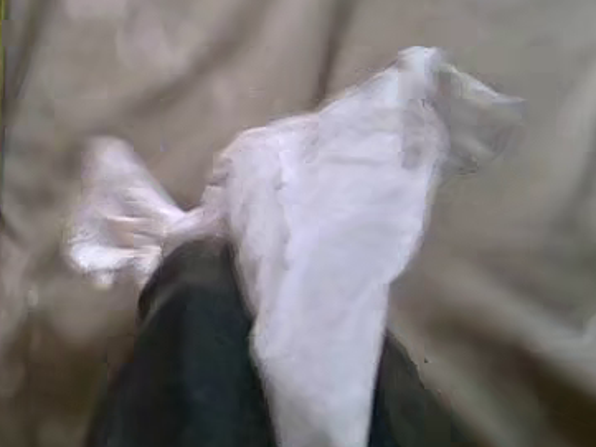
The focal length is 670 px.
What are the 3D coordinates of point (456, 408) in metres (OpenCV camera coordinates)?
(0.054, 0.065, 0.240)

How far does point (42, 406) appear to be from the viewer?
0.718ft

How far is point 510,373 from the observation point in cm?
24.3

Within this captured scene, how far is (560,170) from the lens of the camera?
245mm

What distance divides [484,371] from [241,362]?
0.649 ft

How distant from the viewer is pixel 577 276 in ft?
0.79

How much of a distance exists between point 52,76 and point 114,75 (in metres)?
0.02

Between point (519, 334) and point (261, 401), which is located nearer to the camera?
point (261, 401)

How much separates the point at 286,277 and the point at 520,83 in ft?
0.68

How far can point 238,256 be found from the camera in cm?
7.5

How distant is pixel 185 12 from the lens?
8.93 inches

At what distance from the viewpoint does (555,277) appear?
0.24 metres

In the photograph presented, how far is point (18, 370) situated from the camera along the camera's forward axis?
0.21 metres

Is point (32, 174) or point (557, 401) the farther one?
point (557, 401)

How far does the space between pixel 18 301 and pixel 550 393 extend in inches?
7.31

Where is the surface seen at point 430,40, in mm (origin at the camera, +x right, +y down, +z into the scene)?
(46, -66, 244)

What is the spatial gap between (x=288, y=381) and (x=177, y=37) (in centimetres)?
18.7

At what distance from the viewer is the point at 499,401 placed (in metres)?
0.24

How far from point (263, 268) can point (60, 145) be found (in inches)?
6.14

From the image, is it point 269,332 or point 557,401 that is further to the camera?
point 557,401

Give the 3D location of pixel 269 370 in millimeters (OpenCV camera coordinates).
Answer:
(-3, 13, 60)

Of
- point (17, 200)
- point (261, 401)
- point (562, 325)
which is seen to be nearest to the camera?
point (261, 401)

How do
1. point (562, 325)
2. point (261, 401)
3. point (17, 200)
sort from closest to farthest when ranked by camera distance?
point (261, 401)
point (17, 200)
point (562, 325)
